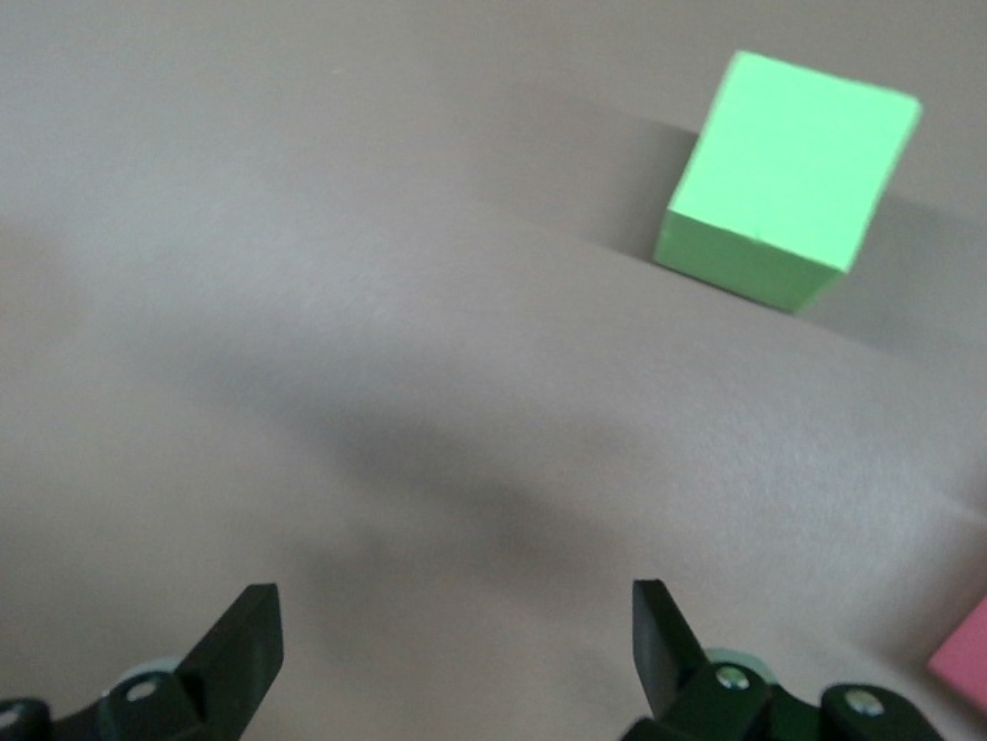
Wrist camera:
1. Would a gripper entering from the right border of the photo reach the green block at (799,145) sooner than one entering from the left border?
yes
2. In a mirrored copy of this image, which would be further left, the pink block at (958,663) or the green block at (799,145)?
the pink block
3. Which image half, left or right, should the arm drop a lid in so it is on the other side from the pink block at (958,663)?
left
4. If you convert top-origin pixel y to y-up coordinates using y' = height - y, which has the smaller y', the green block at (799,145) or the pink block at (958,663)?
the pink block
